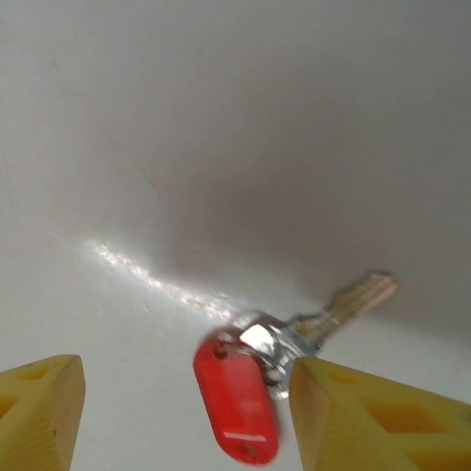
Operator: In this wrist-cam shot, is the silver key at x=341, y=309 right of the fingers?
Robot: yes
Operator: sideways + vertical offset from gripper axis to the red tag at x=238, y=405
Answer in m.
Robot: right: 0.017 metres / down: 0.031 metres
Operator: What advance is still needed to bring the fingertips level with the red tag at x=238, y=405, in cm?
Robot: 1.6 centimetres
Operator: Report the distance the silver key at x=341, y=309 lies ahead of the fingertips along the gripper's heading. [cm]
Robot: 2.0 centimetres
